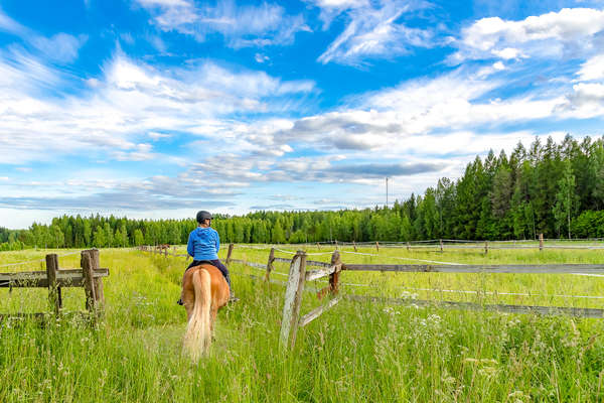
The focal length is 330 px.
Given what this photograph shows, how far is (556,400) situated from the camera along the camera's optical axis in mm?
3135

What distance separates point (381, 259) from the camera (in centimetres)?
2325

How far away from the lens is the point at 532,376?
3.33m

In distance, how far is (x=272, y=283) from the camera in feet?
31.2

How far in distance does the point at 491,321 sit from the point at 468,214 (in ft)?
236

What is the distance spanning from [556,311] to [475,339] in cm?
137

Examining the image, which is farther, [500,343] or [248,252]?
[248,252]

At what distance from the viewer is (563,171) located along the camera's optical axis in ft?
175

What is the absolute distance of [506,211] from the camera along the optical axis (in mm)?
62219

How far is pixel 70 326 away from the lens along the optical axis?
4.59 metres

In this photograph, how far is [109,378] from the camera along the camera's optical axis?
3.49 m

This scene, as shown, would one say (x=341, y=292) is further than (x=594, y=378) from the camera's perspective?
Yes

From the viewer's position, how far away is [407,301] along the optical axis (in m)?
5.25

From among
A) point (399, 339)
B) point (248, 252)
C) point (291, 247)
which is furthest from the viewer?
point (291, 247)

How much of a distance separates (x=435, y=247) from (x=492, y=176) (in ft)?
148

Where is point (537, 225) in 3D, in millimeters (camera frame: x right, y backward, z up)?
(40529, -57000, -4079)

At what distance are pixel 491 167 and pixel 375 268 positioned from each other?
7540cm

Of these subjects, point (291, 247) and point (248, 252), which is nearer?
point (248, 252)

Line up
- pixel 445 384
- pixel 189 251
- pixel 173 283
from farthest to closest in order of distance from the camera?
pixel 173 283 > pixel 189 251 > pixel 445 384

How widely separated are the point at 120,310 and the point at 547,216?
67.9 meters

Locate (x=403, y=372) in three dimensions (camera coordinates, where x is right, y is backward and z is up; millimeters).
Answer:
(834, -2727, -1407)

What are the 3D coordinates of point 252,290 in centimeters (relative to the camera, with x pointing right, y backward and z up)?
(-142, -943, -254)

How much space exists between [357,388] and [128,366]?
247 centimetres
